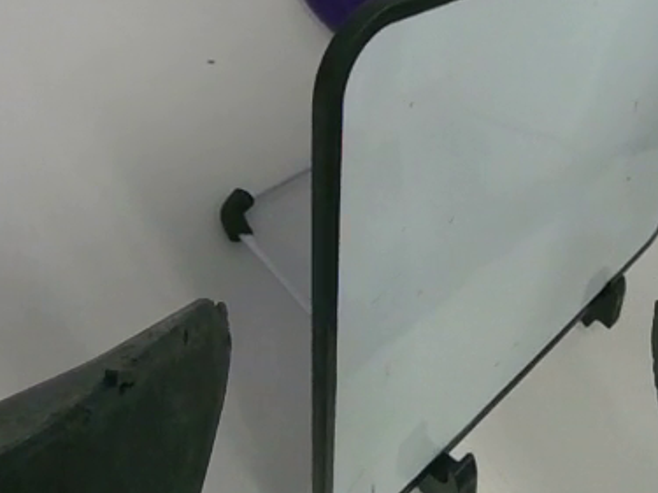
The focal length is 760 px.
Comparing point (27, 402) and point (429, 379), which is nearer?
point (27, 402)

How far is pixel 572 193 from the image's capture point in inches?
11.84

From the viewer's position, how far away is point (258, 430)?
31.7 cm

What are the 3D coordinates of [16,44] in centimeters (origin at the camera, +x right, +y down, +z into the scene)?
(-13.3, -8.8, 34.7)

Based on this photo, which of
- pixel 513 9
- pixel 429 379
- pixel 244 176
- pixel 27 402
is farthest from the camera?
pixel 244 176

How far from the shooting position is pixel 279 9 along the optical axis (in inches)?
16.83

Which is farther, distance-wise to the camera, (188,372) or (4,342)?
(4,342)

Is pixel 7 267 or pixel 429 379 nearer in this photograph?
pixel 429 379

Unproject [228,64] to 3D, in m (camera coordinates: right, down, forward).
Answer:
(-0.049, -0.093, 0.394)

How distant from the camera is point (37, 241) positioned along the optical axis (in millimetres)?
314

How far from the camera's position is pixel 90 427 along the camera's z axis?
9.6cm

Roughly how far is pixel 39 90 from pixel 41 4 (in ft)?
0.16

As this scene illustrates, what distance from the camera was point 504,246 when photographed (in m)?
0.27

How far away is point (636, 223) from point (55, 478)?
0.37 meters

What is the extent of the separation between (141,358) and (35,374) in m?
0.20

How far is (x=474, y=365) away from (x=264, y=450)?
0.299 feet

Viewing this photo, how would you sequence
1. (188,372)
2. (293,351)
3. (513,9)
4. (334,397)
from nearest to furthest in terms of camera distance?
1. (188,372)
2. (513,9)
3. (334,397)
4. (293,351)

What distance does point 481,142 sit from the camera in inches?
8.73

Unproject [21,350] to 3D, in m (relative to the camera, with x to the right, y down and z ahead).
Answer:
(-0.109, 0.037, 0.294)

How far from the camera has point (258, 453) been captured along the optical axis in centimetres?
31.3

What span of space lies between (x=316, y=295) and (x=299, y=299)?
0.497 feet

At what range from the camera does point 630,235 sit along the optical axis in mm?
397

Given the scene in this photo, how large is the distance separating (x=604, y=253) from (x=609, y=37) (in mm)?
147
